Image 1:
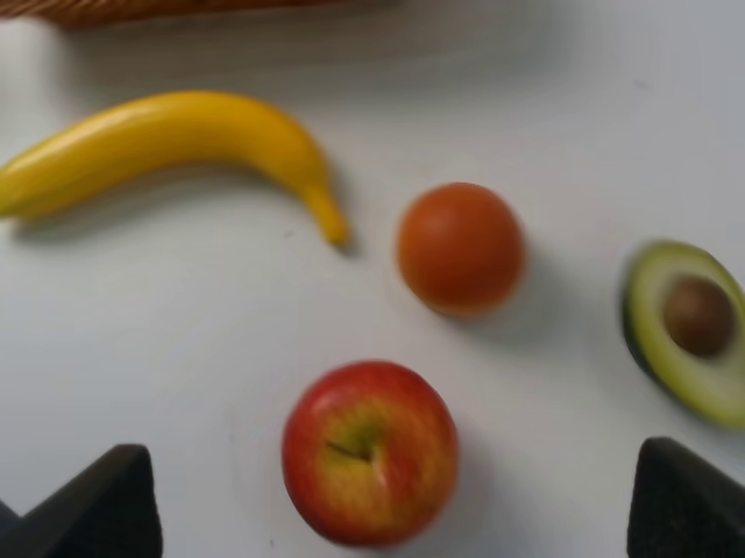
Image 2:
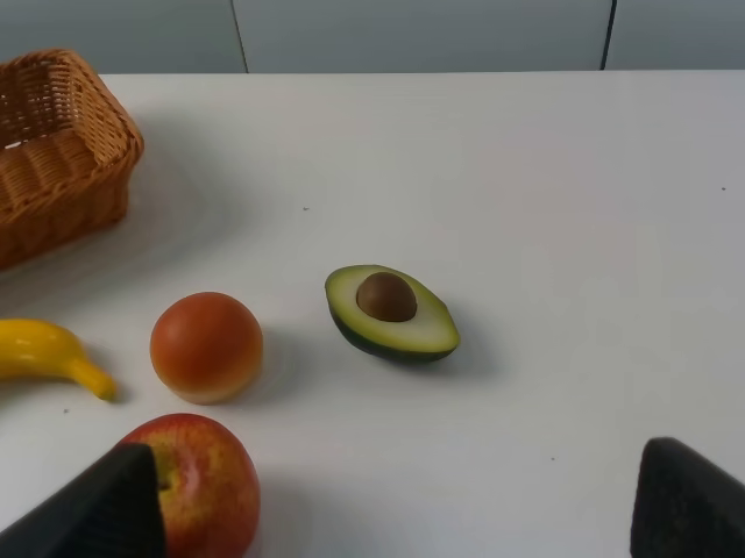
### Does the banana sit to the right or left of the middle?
left

